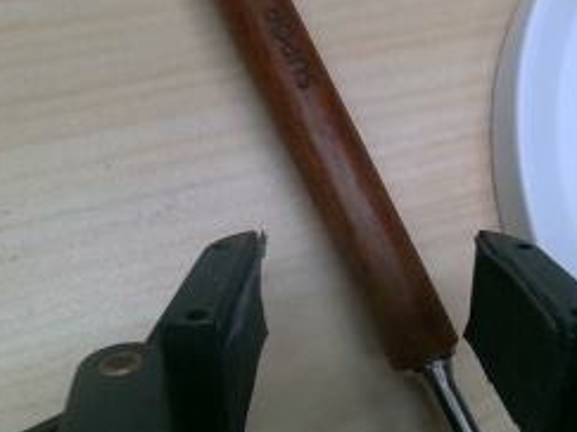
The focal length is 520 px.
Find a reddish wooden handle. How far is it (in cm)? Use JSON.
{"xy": [326, 145], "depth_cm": 12.0}
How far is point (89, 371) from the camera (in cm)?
6.5
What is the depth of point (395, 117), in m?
0.14
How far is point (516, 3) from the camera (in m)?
0.15
